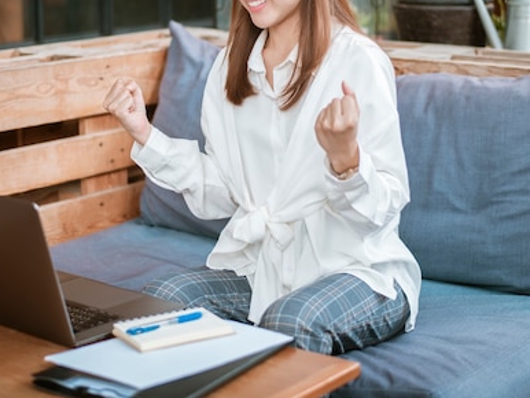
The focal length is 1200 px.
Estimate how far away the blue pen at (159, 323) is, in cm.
150.1
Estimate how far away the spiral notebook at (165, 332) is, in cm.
148.2
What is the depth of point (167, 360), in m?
1.415
